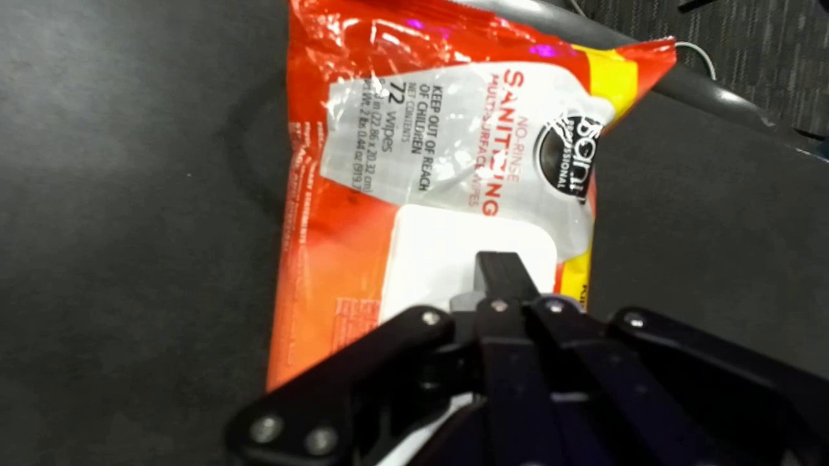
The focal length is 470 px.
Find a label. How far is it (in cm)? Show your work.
Location: (464, 138)
Edge pixels: (331, 86), (590, 173)
Span in the image = √((590 − 331)² + (173 − 86)²) = 273 px
Physical span ≈ 10.3 cm
Distance = focal length × physical span ÷ span in the image = 470 × 10.3 ÷ 273 = 17.7 cm
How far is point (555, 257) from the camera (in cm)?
18.1
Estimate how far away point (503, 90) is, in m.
0.177
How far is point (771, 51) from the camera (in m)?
1.260
